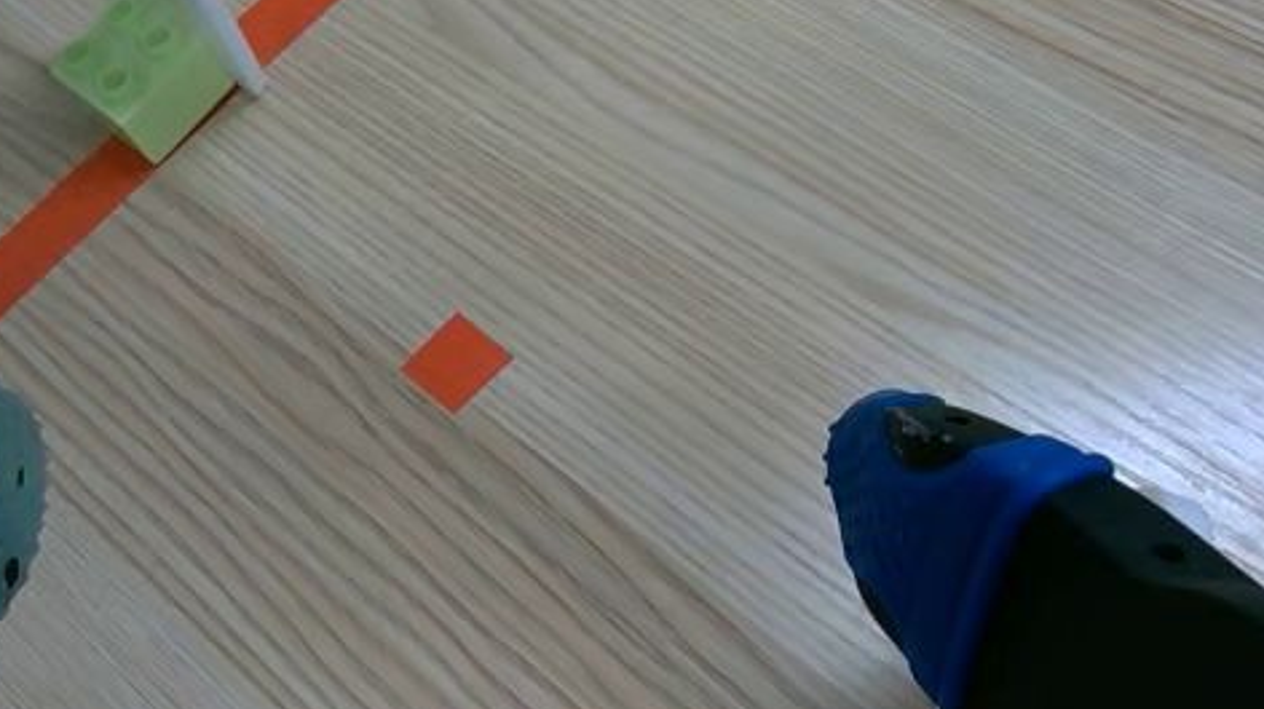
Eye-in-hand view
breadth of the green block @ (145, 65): 0.035 metres
